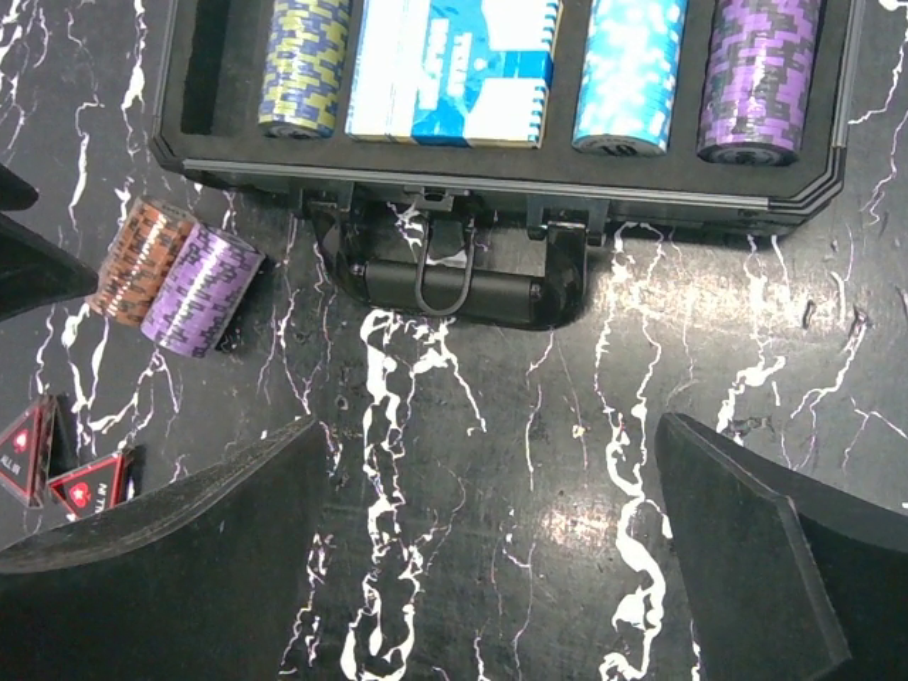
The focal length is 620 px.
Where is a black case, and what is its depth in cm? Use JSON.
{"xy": [551, 190], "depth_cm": 26.5}
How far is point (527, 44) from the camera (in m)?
0.260
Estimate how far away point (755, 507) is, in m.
0.094
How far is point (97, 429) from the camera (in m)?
0.387
